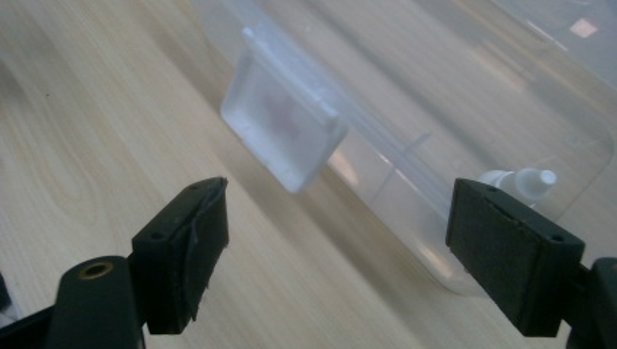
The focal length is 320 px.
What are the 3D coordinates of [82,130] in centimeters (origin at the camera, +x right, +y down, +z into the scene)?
(-17.3, -3.4, 24.1)

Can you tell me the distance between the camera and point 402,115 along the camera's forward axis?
0.786ft

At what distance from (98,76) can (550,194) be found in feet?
1.162

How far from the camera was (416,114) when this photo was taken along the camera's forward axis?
239 millimetres

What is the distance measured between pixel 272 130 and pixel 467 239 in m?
0.113

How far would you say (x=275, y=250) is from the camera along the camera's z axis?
0.211 metres

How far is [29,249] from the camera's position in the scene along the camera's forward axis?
0.704 feet

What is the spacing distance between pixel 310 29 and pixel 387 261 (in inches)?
7.62

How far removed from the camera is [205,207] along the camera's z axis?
0.081 meters

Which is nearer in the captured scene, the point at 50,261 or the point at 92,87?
the point at 50,261

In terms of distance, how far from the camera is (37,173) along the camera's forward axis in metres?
0.231

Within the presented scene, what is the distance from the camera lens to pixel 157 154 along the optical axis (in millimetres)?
233

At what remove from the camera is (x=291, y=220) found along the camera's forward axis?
217mm

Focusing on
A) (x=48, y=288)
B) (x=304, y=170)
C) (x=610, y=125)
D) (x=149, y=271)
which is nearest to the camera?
(x=149, y=271)

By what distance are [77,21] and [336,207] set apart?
273 mm

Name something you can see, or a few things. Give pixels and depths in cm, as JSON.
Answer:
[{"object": "box wall", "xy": [451, 109], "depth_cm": 24.0}]

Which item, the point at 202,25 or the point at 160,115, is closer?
the point at 160,115

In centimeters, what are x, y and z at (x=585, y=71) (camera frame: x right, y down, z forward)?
(21.9, -8.1, 24.8)
